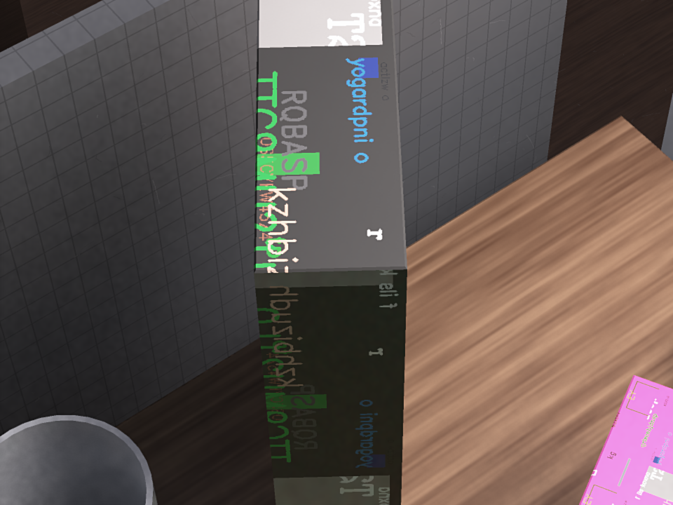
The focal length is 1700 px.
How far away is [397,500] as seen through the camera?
28.96 inches

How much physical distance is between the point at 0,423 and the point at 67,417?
0.611 feet

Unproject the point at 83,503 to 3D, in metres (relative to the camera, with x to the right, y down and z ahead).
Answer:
(-0.130, 0.129, 0.869)

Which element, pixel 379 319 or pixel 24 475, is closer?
pixel 379 319

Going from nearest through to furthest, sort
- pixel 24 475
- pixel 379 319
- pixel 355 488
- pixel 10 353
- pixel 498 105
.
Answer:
pixel 379 319 < pixel 355 488 < pixel 24 475 < pixel 10 353 < pixel 498 105

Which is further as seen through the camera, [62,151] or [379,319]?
[62,151]

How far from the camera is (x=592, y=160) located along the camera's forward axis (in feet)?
3.377

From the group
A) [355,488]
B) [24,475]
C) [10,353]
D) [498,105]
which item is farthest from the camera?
[498,105]

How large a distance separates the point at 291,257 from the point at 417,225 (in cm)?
52.8

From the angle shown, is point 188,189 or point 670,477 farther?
point 188,189

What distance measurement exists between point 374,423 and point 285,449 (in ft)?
0.135

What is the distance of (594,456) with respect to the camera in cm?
90.6

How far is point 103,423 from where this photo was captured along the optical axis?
2.633ft

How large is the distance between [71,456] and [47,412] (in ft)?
0.572

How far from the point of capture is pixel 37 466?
2.724ft

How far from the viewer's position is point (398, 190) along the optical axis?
622mm

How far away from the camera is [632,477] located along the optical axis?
2.483 ft

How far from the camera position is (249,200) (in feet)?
3.235

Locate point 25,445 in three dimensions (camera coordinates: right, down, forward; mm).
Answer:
(-149, 92, 812)

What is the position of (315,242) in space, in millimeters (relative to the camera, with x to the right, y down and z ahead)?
(-7, -4, 608)

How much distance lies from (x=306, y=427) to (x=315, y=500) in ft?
0.199

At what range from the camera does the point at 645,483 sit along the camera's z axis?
0.755 metres
